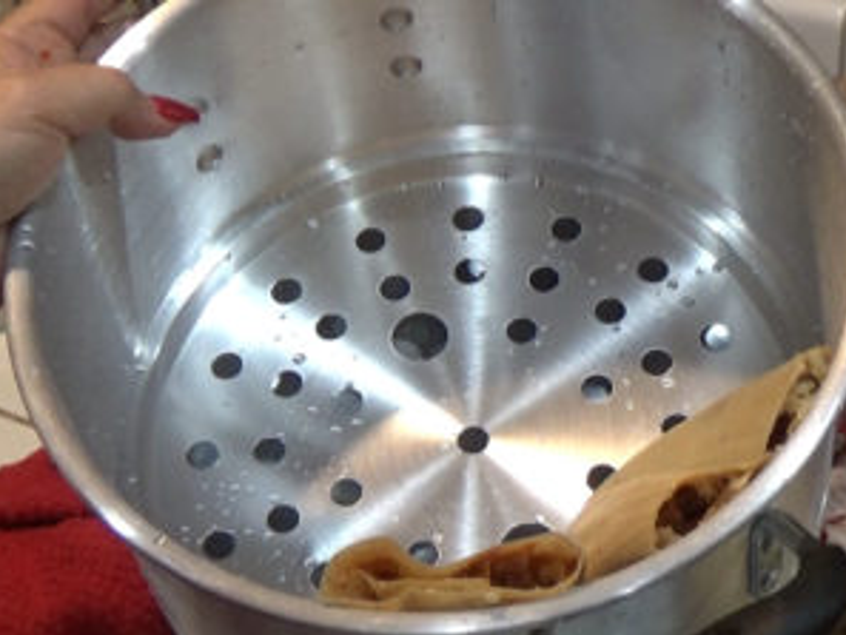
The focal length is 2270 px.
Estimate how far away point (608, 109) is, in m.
1.051
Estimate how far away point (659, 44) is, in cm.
100.3
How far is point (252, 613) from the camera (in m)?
0.789
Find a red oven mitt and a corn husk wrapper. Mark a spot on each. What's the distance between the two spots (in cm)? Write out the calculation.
Red oven mitt: at (21, 582), depth: about 98.7 cm
Corn husk wrapper: at (451, 582), depth: about 82.2 cm
Difference in the image plane: about 19.5 cm
Depth difference = 98.7 - 82.2 = 16.5 cm
Distance = sqrt(difference in the image plane^2 + depth difference^2) = sqrt(19.5^2 + 16.5^2) = 25.5 cm
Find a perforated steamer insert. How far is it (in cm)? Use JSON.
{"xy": [440, 360], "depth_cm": 101.4}
